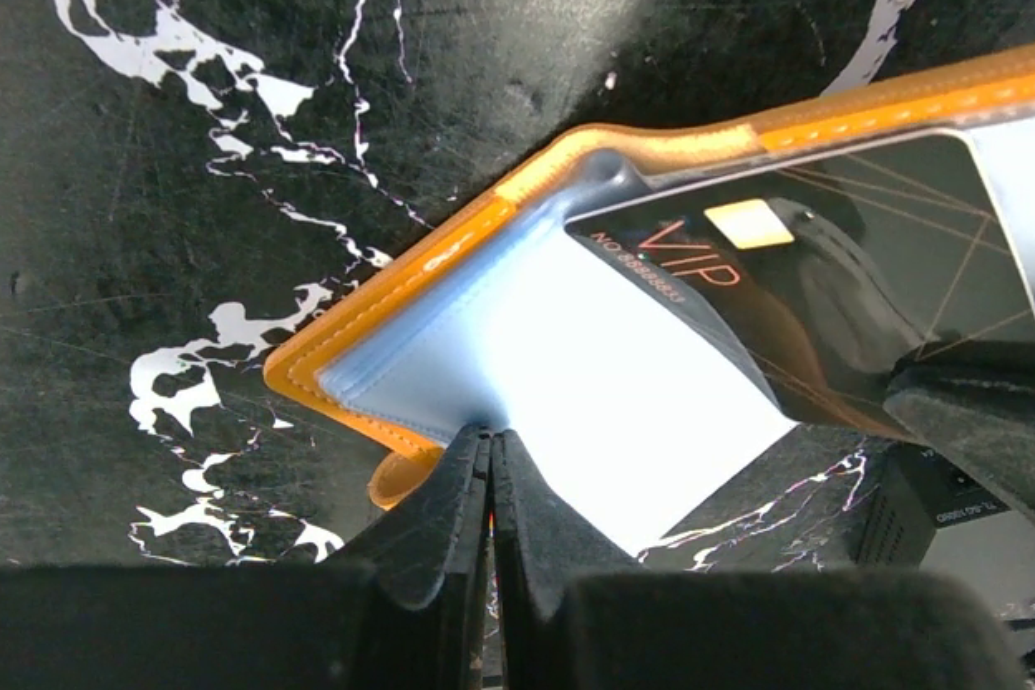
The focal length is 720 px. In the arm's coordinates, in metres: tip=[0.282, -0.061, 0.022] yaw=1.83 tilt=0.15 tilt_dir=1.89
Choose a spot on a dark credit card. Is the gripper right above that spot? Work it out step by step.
Dark credit card: pixel (831, 261)
Going straight down, the gripper lands at: (482, 409)
Offset right in the picture ≈ 0.049 m
Offset up in the picture ≈ 0.056 m
Picture right, in the arm's axes = (cos(yaw), sin(yaw)) = (cos(1.83), sin(1.83)) = (-0.256, 0.967)
Picture up, in the arm's axes = (-sin(yaw), cos(yaw)) = (-0.967, -0.256)
Move = offset right × picture right + offset up × picture up = 0.049 × (-0.256, 0.967) + 0.056 × (-0.967, -0.256) = (-0.067, 0.033) m
New position = tip + move = (0.282, -0.061) + (-0.067, 0.033) = (0.215, -0.028) m
Distance to move = √((-0.067)² + 0.033²) = 0.075 m
Lined up (within 0.02 m)? 0.075 ≥ 0.02, so no
